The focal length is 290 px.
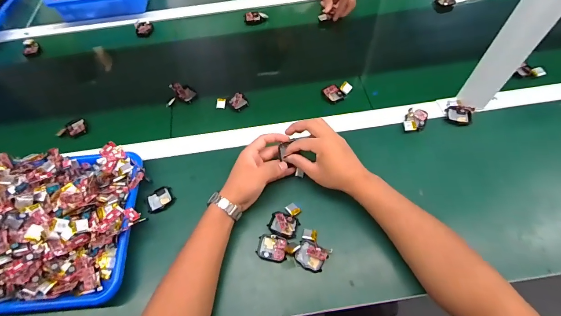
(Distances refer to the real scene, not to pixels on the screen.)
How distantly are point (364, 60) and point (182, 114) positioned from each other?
2.385 feet

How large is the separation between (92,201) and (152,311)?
0.200 metres

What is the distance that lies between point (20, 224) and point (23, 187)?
6.0 centimetres

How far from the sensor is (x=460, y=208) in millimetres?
513

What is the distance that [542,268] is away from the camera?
0.423 metres

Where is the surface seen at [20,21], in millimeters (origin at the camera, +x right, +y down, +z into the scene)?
(-719, -376, 807)

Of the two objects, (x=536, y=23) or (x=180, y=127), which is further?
(x=180, y=127)

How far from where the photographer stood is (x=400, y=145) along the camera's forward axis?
56.6cm

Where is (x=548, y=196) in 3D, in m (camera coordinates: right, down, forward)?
(0.441, 0.064, 0.480)

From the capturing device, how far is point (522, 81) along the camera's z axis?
59.7 centimetres

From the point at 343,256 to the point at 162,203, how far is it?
31.4 centimetres

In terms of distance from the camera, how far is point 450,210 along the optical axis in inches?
20.59

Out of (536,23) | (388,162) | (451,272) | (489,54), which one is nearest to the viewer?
(451,272)

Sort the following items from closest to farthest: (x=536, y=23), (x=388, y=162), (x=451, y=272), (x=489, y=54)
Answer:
1. (x=451, y=272)
2. (x=536, y=23)
3. (x=489, y=54)
4. (x=388, y=162)

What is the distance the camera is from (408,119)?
1.821ft

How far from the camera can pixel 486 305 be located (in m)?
0.344

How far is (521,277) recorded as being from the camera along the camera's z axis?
1.424ft

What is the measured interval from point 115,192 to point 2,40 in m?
0.616

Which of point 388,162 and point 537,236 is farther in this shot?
point 388,162

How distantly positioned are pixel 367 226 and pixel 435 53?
2.805 feet

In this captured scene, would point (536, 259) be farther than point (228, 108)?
No

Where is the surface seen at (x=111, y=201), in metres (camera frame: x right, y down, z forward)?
(-0.271, 0.069, 0.467)

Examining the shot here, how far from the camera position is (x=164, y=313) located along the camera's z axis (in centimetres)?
37.5
